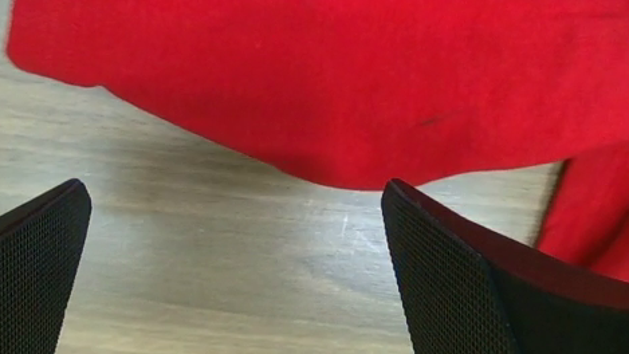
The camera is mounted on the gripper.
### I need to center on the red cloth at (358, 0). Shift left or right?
right

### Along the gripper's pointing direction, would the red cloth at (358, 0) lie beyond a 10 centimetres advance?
no

